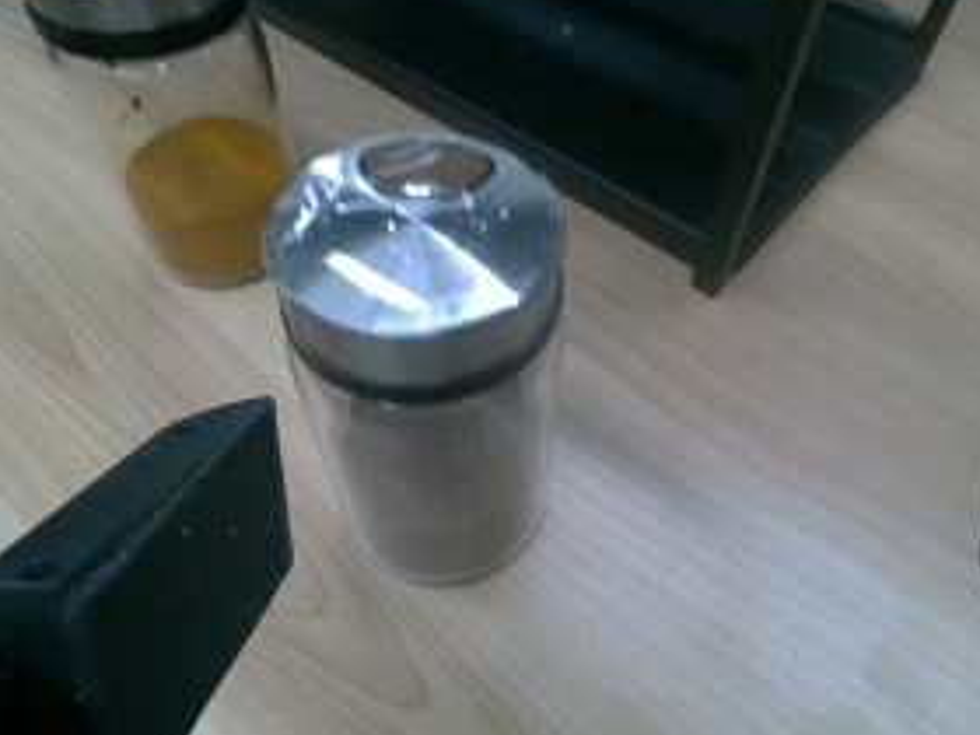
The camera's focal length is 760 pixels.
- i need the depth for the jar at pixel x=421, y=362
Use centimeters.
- 13.6 cm
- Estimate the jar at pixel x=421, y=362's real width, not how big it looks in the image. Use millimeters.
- 53 mm
